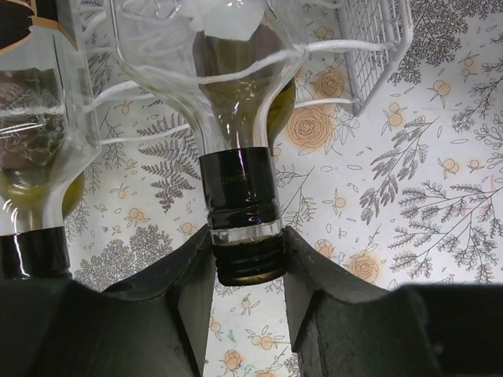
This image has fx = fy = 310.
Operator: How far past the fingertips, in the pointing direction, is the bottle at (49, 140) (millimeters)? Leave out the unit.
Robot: 14
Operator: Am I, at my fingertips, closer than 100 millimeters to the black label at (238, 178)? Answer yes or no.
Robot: yes
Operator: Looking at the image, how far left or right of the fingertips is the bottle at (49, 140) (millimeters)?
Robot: 82 to the left
